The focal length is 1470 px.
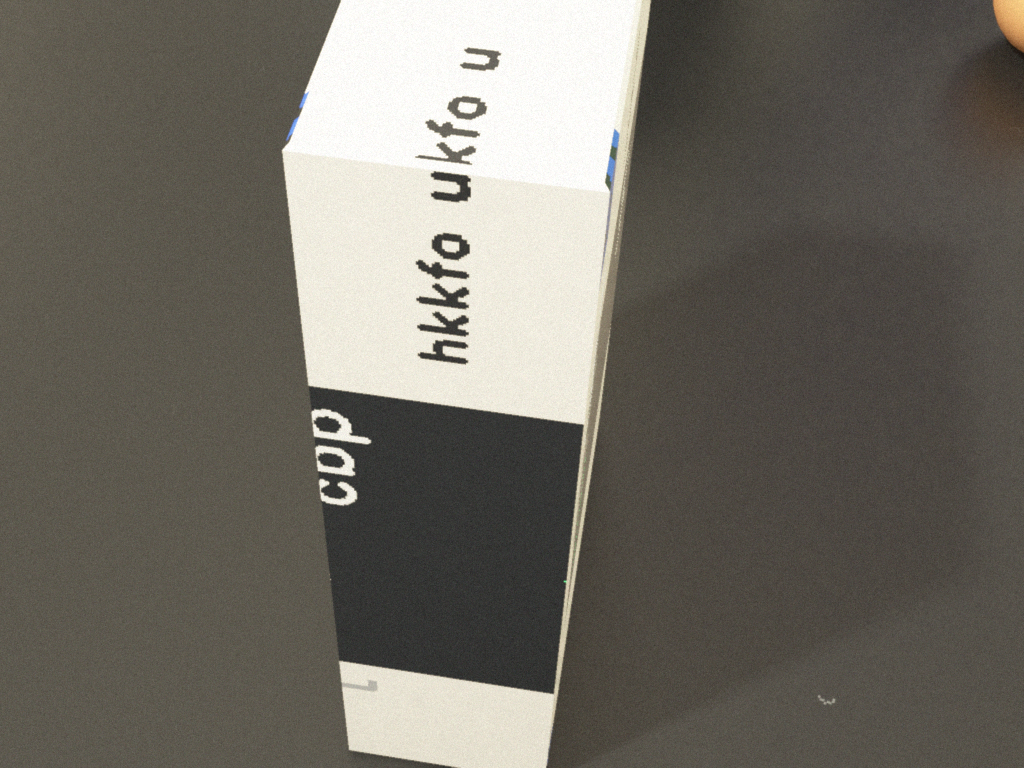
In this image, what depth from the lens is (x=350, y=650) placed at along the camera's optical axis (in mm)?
270

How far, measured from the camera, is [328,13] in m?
0.465

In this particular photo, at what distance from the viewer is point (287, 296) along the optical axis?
0.384 meters

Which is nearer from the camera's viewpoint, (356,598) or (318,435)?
(318,435)

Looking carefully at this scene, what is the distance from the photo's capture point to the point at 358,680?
0.278 metres

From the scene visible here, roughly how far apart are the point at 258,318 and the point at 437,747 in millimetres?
133

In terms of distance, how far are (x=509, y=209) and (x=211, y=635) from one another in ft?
0.554

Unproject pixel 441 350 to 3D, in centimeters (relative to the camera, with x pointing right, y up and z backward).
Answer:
(-1.0, 0.5, -20.3)

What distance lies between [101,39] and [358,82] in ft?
0.962

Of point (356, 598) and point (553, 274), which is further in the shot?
point (356, 598)

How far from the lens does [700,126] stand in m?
0.435

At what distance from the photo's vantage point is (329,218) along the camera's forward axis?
0.614 feet

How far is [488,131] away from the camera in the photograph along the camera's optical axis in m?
0.182

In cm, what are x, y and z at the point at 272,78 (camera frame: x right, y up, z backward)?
(-7.2, 9.2, -44.3)

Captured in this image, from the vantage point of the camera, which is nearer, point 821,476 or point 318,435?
point 318,435

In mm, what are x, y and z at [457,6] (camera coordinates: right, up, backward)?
(-7, 51, -199)

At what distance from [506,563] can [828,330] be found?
0.170 metres

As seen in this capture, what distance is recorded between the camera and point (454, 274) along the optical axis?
19.1cm

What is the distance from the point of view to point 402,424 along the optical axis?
21.7 cm

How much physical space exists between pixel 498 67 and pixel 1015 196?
27.1 centimetres

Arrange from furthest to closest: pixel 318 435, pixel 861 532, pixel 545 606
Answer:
1. pixel 861 532
2. pixel 545 606
3. pixel 318 435

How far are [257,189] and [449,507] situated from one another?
0.668 feet

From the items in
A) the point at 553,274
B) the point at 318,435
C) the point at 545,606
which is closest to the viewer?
the point at 553,274
